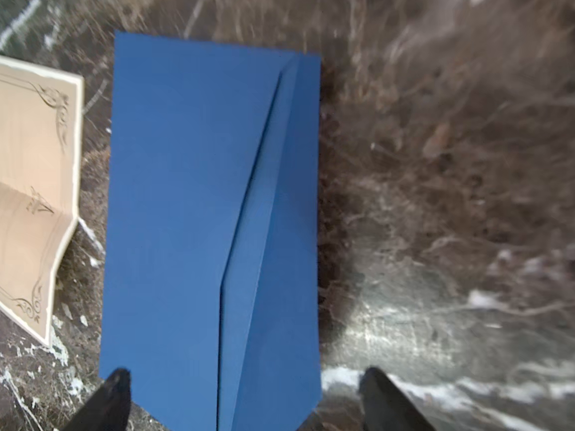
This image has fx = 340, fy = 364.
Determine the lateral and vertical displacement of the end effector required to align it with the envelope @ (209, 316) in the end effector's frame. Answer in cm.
1.9 left / 4.0 down
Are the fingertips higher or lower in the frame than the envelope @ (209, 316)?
lower
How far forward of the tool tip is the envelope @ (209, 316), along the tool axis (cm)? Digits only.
6.6
